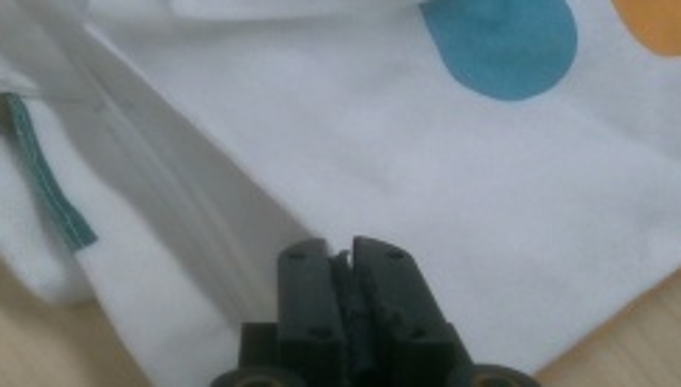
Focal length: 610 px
How far from the camera would you say the spot at pixel (421,93) is? Round it. -> Approximately 8 inches
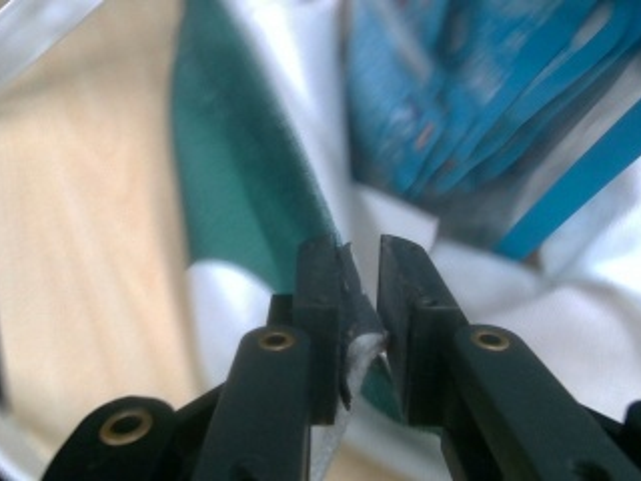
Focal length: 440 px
How far from the camera would you say the spot at pixel (79,189) is? Round it. -> Approximately 8 inches
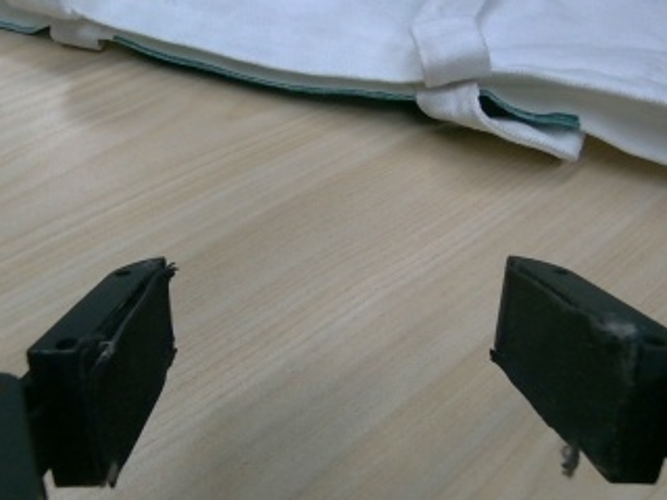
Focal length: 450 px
How far from the camera would you say the spot at pixel (324,40) is? Round it. -> Approximately 8 inches
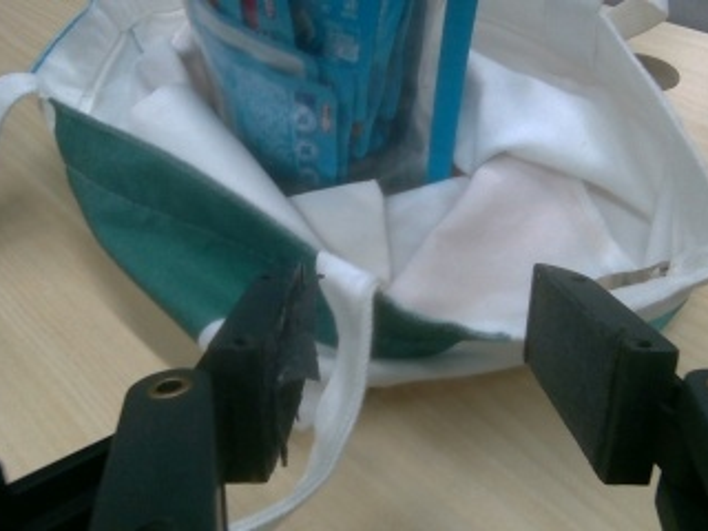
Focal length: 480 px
How far from the camera would you say the spot at pixel (474,361) is? Round it. -> Approximately 6 inches
